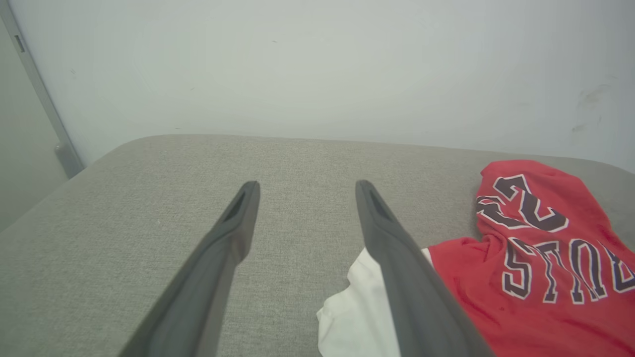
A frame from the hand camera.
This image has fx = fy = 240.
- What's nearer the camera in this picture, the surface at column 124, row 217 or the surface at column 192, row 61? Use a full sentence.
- It looks like the surface at column 124, row 217 is nearer.
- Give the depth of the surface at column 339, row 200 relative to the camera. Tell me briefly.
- Around 31.6 cm.
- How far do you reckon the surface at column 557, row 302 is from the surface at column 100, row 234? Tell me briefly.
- Close to 45.7 cm.
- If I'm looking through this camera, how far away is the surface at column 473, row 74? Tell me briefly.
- Approximately 57.8 cm.
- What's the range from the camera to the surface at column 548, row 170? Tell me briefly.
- 28.6 cm from the camera.
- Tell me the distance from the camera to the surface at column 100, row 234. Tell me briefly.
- About 25.7 cm from the camera.
